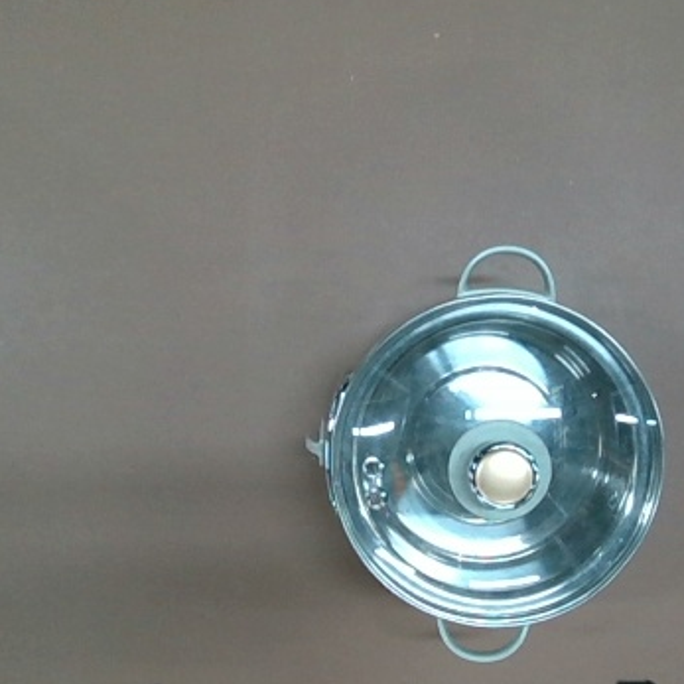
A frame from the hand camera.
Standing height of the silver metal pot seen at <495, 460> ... 16.1 cm
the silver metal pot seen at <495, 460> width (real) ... 24.7 cm
